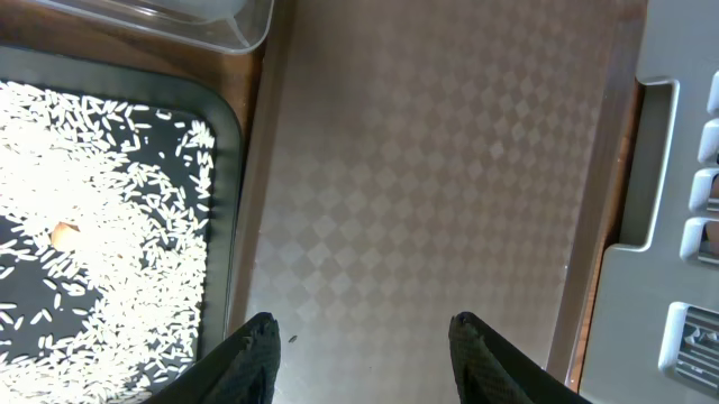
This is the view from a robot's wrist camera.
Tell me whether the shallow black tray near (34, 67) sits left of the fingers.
yep
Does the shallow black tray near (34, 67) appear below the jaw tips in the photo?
Nope.
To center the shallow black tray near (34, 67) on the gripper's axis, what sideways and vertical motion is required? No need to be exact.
It's 14 cm left and 6 cm up in the gripper's frame.
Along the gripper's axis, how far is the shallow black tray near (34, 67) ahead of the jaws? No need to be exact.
It's 9 cm.
